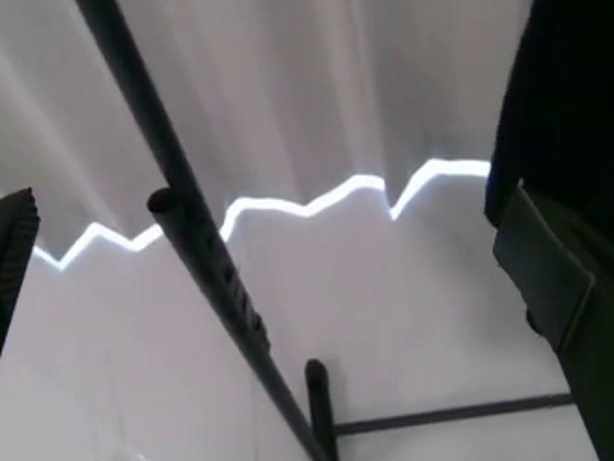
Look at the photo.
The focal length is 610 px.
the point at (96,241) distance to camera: 1.322 m
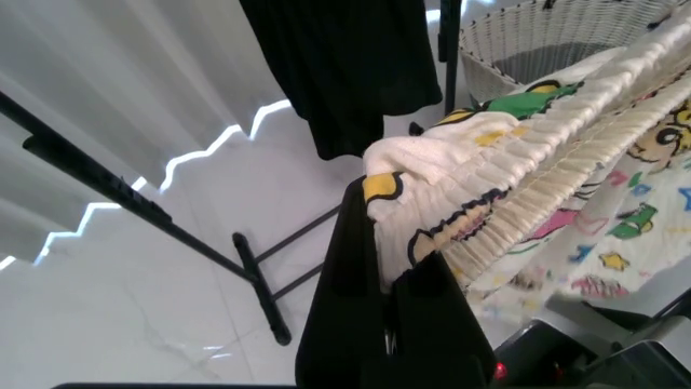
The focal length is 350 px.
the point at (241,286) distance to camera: 1.097 m
